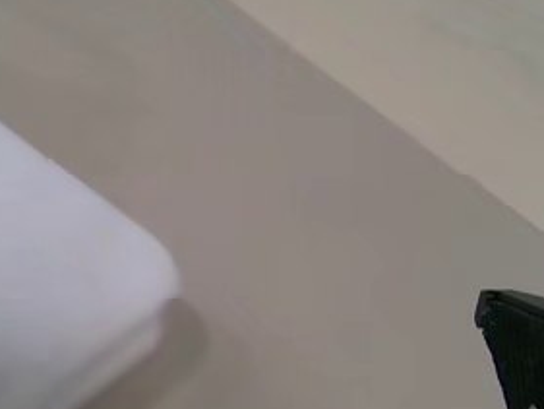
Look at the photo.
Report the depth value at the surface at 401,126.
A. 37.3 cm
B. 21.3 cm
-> A.
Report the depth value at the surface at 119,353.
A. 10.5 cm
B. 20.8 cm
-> B.
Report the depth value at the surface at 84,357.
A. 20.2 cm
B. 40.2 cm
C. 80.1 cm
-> A.
